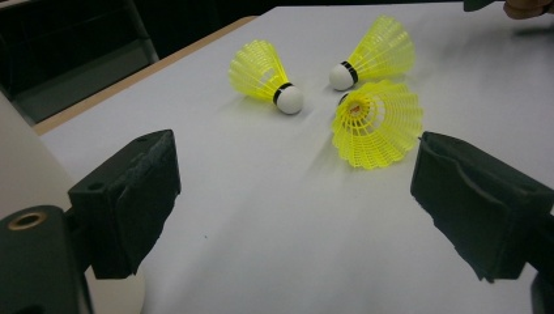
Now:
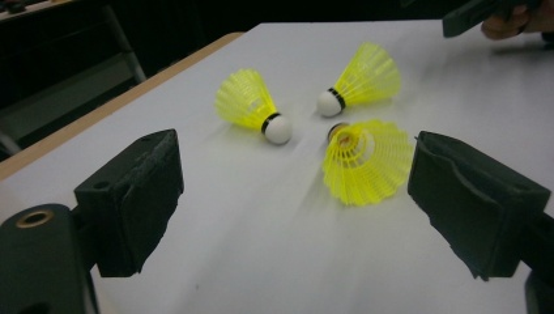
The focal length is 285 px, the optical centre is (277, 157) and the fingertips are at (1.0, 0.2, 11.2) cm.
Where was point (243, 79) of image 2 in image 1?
[257, 49]
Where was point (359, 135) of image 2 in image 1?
[370, 103]
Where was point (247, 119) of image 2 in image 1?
[260, 89]
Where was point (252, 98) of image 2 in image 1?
[265, 68]
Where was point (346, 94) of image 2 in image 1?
[359, 68]
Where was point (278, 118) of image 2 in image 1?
[290, 88]
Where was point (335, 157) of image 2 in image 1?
[344, 124]
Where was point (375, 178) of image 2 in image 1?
[384, 144]
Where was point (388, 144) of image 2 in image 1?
[399, 110]
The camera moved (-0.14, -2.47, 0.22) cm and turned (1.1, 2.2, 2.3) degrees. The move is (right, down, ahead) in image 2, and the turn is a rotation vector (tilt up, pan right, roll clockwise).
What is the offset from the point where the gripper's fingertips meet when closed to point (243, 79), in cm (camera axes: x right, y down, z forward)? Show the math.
Same point in image 1: (257, 49)
Lens distortion: small
Corrected for the turn = (257, 49) rotated by (-1.1, -2.2, -2.3) degrees = (242, 56)
Shift in y = 56 - 79 = -23 px
Pixels from centre = 56 - 157 = -101 px
Depth = (focal length * move down - pixels from centre * move ahead) / shift = (285 * (-2.47) - (-101) * 0.22) / (-23) = (-703.95 - (-22.22)) / (-23) = -681.73 / (-23) = 29.6 cm
Right of the camera = (x - centre x) * depth / focal length = (243 - 277) * 29.6 / 285 = -3.5 cm
Down from the camera = (y - centre y) * depth / focal length = (79 - 157) * 29.6 / 285 = -8.1 cm
From the fingertips = (right, down, depth) - fingertips = (-3.5, -8.1, 29.6) - (1.0, 0.2, 11.2) = (-4.5, -8.3, 18.4) cm
Would closing now pinch that exact spot? no
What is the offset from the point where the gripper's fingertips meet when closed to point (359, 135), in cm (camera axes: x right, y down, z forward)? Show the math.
Same point in image 1: (370, 103)
Lens distortion: small
Corrected for the turn = (370, 103) rotated by (-1.1, -2.2, -2.3) degrees = (356, 106)
Shift in y = 106 - 135 = -29 px
Pixels from centre = 106 - 157 = -51 px
Depth = (focal length * move down - pixels from centre * move ahead) / shift = (285 * (-2.47) - (-51) * 0.22) / (-29) = (-703.95 - (-11.22)) / (-29) = -692.73 / (-29) = 23.9 cm
Right of the camera = (x - centre x) * depth / focal length = (359 - 277) * 23.9 / 285 = 6.9 cm
Down from the camera = (y - centre y) * depth / focal length = (135 - 157) * 23.9 / 285 = -1.8 cm
From the fingertips = (right, down, depth) - fingertips = (6.9, -1.8, 23.9) - (1.0, 0.2, 11.2) = (5.9, -2.0, 12.7) cm
Would closing now pinch that exact spot? no
